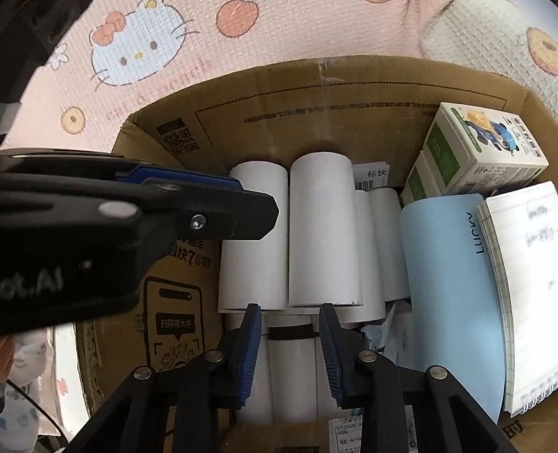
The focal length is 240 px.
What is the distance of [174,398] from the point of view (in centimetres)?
5.8

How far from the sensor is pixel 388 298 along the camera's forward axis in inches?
7.18

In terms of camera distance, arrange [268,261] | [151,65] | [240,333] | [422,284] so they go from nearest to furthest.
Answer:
1. [240,333]
2. [422,284]
3. [268,261]
4. [151,65]

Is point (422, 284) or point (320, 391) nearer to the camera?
point (422, 284)

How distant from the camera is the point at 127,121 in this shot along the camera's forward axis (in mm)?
132

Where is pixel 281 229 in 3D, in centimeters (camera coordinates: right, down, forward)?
(0.2, 0.2, 17.8)

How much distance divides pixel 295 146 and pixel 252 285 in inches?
4.14

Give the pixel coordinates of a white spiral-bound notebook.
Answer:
(532, 296)

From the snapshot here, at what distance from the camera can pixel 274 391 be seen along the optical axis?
0.653 feet

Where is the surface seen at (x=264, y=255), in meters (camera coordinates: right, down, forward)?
(-0.010, 0.020, 0.167)

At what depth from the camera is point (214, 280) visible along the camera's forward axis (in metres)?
0.213

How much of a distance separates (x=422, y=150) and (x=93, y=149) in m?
0.530

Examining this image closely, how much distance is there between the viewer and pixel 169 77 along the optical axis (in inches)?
13.00

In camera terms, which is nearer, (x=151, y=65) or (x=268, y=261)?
(x=268, y=261)

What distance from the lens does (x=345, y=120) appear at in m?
0.148

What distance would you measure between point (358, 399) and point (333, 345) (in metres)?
0.027

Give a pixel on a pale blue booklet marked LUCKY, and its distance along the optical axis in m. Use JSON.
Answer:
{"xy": [450, 296], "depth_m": 0.108}

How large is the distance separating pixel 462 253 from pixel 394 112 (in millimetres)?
101

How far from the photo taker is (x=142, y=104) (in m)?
0.375

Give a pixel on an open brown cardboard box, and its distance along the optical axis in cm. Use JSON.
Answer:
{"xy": [325, 97], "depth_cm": 13.2}
